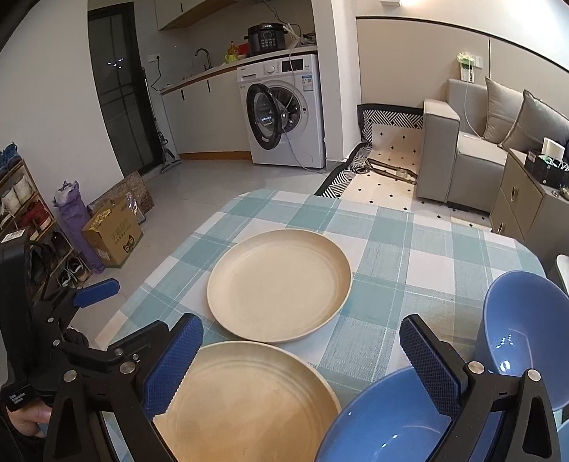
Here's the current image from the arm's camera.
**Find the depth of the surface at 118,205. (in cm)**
about 114.7 centimetres

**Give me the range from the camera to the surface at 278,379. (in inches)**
about 8.4 inches

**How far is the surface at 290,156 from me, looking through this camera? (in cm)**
about 171.2 centimetres

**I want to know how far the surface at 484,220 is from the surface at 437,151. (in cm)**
about 49.2 centimetres

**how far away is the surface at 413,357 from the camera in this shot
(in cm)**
about 8.2 centimetres

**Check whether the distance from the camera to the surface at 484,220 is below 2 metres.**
yes

